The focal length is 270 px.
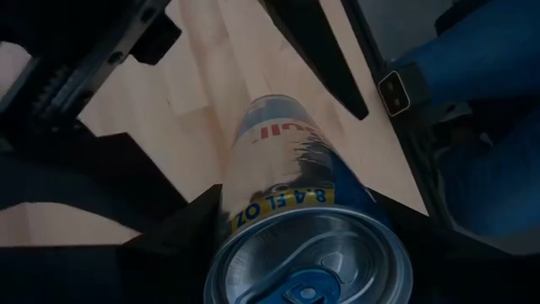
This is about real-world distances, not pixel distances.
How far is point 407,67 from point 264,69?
163 mm

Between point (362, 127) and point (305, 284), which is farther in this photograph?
point (362, 127)

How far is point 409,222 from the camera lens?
7.4cm

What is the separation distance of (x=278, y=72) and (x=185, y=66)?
0.12 meters

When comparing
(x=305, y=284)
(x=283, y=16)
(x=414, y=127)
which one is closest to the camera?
(x=305, y=284)

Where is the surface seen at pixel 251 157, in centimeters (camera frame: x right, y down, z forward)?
(-0.7, 0.1, 9.2)

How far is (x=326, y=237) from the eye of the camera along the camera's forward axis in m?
0.07

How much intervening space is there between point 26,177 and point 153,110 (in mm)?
259

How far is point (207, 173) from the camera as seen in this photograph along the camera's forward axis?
32.5 cm

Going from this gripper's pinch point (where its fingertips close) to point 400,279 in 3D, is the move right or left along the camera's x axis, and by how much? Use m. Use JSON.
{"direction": "right", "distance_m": 0.025}

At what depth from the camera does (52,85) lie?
0.325 ft

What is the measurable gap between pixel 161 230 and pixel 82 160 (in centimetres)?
5.6

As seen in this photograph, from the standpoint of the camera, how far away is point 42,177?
0.10 m

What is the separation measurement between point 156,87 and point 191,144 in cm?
8.7

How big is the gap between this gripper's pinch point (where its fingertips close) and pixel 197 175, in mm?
237

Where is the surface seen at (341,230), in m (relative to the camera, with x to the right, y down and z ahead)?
(0.017, 0.019, 0.068)

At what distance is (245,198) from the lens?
0.07 m

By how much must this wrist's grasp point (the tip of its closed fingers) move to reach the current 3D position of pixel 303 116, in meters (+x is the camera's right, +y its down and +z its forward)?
(0.004, -0.036, 0.015)

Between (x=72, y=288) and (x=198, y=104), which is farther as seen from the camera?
(x=198, y=104)

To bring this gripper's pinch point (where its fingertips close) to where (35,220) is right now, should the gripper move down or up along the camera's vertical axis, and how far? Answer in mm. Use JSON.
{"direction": "down", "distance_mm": 60}

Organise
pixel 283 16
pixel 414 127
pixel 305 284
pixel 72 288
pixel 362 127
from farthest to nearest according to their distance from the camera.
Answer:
1. pixel 362 127
2. pixel 414 127
3. pixel 283 16
4. pixel 305 284
5. pixel 72 288

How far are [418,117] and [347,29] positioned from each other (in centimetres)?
14.6

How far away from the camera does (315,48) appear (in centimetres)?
9.5

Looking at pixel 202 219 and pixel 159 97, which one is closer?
pixel 202 219

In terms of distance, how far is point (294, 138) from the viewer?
95 millimetres

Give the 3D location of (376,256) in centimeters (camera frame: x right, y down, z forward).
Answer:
(2.8, 2.7, 7.2)

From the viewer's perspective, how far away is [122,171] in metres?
0.11
